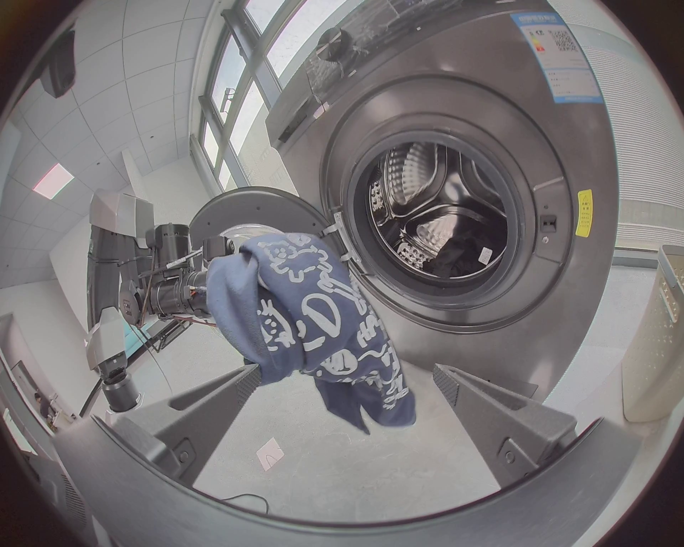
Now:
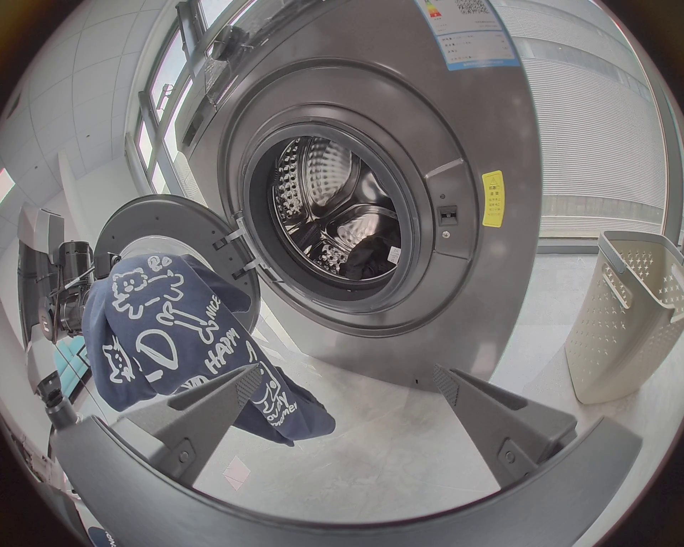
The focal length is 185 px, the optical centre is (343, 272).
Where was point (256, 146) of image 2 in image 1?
[368, 146]
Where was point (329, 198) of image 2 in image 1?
[411, 197]
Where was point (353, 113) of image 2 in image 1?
[473, 127]
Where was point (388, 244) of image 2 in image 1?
[479, 245]
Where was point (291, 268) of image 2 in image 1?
[383, 262]
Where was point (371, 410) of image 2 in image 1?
[437, 407]
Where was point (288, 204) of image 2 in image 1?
[372, 201]
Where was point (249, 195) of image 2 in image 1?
[355, 191]
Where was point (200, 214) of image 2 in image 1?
[300, 207]
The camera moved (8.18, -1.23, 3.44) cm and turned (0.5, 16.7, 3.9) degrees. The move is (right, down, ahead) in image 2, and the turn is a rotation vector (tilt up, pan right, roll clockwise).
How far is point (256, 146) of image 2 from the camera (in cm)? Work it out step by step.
Match in image 1: (368, 146)
Lens distortion: too large to triangulate
Estimated depth ≈ 23.2 cm
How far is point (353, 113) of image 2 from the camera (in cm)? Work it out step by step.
Match in image 1: (473, 127)
Lens distortion: too large to triangulate
Estimated depth ≈ 15.9 cm
